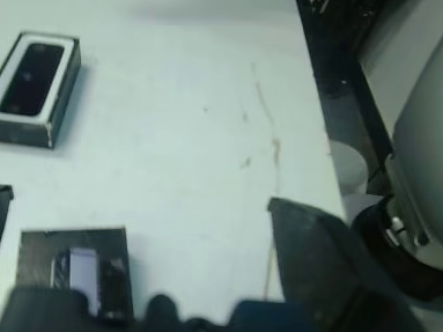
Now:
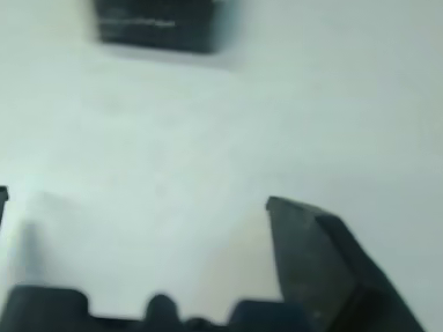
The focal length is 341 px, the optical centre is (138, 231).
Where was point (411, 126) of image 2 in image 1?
[174, 193]
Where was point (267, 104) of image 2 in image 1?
[88, 182]
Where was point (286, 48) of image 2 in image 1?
[103, 147]
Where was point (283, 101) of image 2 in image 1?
[98, 180]
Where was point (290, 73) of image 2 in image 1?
[104, 163]
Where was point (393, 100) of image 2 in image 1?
[165, 178]
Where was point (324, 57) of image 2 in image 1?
[126, 153]
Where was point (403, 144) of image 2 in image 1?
[168, 204]
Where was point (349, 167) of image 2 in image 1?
[135, 219]
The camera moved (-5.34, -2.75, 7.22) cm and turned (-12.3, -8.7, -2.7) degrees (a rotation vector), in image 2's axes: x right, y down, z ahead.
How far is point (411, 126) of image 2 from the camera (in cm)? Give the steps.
Same point in image 1: (174, 193)
Lens distortion: small
With the camera's turn undone = (174, 193) rotated by (12.3, 8.7, 2.7) degrees = (235, 117)
Disparity in x = 235 - 411 = -176 px
Pixels from centre = 235 - 138 = 97 px
Depth = (focal length × move right - pixels from centre × move ahead) / disparity = (341 × (-5.34) - 97 × 7.22) / (-176) = (-1820.94 - 700.34) / (-176) = -2521.28 / (-176) = 14.3 cm
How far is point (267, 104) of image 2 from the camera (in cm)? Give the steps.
Same point in image 1: (88, 182)
Lens distortion: small
With the camera's turn undone = (88, 182) rotated by (12.3, 8.7, 2.7) degrees = (143, 103)
Disparity in x = 143 - 267 = -124 px
Pixels from centre = 143 - 138 = 5 px
Depth = (focal length × move right - pixels from centre × move ahead) / disparity = (341 × (-5.34) - 5 × 7.22) / (-124) = (-1820.94 - 36.1) / (-124) = -1857.04 / (-124) = 15.0 cm
